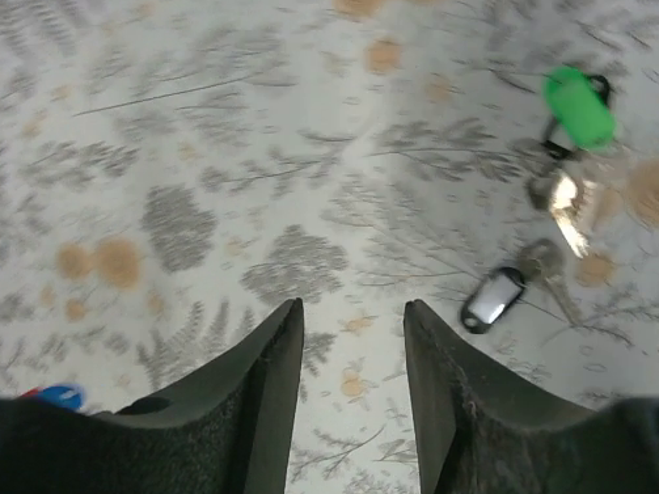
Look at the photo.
The distance from the camera to the point at (105, 9) is 0.353 m.
The range from the camera to the point at (198, 239) is 0.358 m.
The direct distance between the point at (440, 340) and the point at (198, 239) works out to 0.277 m.
